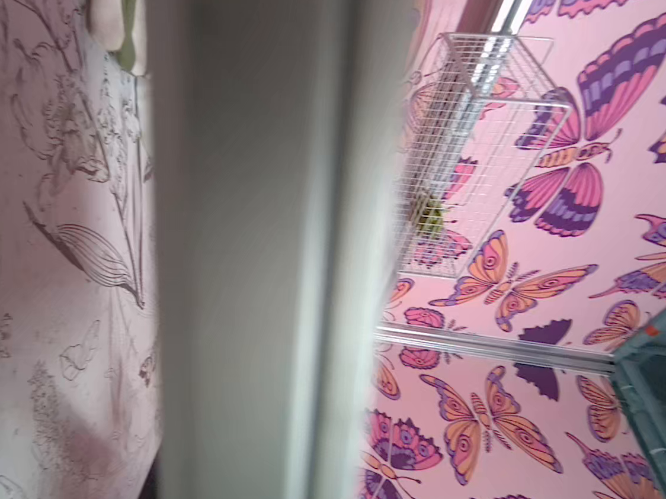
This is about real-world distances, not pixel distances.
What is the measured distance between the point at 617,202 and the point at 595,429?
47.0cm

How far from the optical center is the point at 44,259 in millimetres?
212

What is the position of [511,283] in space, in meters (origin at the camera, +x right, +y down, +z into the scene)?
(0.325, 0.057, 0.909)

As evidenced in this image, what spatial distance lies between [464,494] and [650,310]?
49.4 cm

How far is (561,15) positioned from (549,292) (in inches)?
20.67

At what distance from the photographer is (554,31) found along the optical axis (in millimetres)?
563

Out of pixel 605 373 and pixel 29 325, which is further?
pixel 605 373

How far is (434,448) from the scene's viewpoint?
0.877 metres

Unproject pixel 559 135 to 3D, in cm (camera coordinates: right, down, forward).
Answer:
(30.8, -15.7, 67.4)

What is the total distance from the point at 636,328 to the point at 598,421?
0.194 m

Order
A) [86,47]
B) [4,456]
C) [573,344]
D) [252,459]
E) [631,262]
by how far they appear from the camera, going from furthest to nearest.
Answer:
[573,344], [631,262], [86,47], [4,456], [252,459]

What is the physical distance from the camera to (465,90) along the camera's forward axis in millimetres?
570

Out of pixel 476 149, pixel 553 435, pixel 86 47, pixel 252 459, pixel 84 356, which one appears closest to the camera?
pixel 252 459

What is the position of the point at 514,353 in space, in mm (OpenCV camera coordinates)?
(376, 211, 1049)

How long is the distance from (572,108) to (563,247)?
0.275 metres

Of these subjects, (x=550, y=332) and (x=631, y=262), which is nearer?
(x=631, y=262)

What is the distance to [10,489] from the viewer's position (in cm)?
20.5

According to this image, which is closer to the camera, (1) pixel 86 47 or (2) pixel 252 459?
(2) pixel 252 459

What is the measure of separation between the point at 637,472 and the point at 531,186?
59.6 centimetres

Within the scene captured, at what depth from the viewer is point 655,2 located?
1.831 ft

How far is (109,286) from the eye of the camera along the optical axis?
12.55 inches

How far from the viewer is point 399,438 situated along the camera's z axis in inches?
34.30

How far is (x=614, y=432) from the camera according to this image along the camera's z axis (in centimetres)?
101.1
